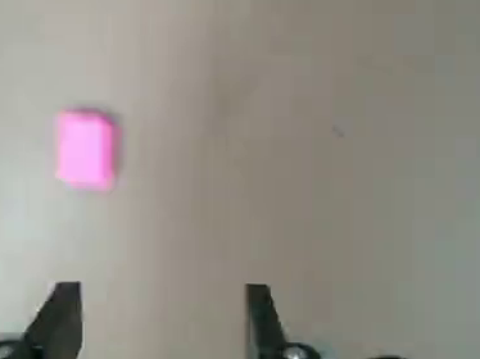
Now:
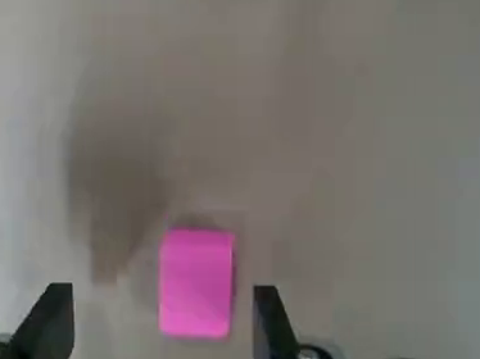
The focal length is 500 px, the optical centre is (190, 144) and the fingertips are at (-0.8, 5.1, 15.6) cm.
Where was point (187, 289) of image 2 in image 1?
[80, 154]
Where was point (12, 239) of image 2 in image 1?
out of view
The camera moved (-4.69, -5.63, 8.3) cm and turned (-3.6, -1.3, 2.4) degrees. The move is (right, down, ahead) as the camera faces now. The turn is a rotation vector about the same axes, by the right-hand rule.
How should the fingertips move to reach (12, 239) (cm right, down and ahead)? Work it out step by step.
In image 1: out of view, so can't triangulate
Depth ≈ 17.1 cm
Right of the camera = (x - centre x) × depth / focal length = (12 - 190) × 17.1 / 500 = -6.1 cm
Down from the camera = (y - centre y) × depth / focal length = (239 - 144) × 17.1 / 500 = 3.2 cm
From the fingertips = (right, down, depth) - fingertips = (-6.1, 3.2, 17.1) - (-0.8, 5.1, 15.6) = (-5.3, -1.9, 1.5) cm
Between the fingers? no
